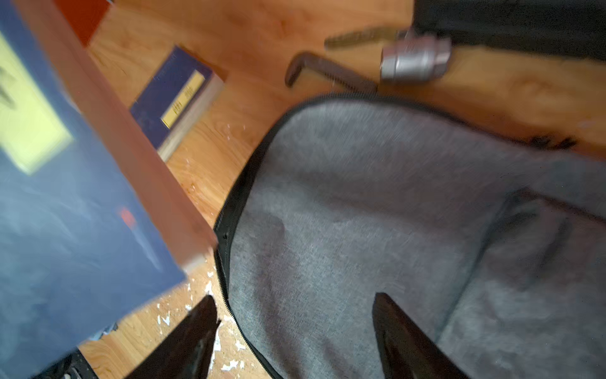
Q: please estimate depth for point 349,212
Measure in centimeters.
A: around 21.2 cm
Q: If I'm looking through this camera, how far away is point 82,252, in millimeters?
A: around 113 mm
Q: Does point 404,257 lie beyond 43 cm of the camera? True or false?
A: false
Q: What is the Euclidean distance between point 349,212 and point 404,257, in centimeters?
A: around 6.6 cm
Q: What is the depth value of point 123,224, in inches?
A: around 4.5 in
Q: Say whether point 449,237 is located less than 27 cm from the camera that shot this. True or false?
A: true
